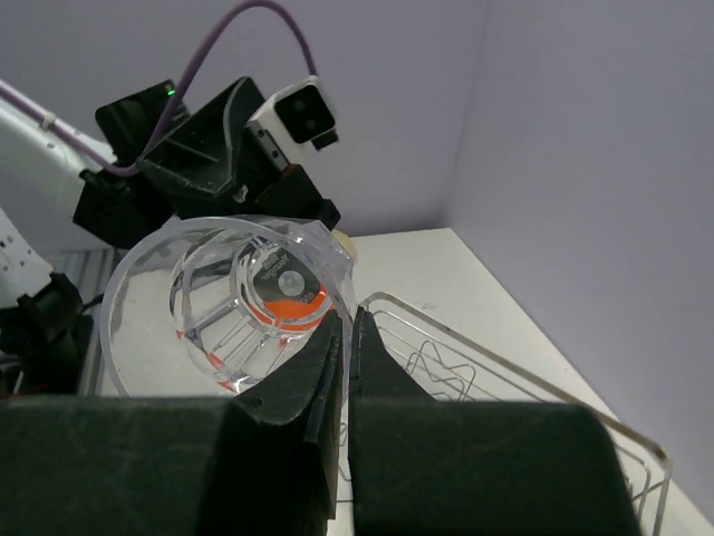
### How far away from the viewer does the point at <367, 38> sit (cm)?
roughly 77.6 centimeters

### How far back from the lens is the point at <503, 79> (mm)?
roughly 783 millimeters

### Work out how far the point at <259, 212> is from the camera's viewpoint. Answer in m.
roughly 0.351 meters

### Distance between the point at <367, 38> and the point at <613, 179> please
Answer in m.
roughly 0.476 meters

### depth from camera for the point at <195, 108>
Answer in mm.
roughly 749 millimeters

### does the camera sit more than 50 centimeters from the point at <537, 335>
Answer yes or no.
yes

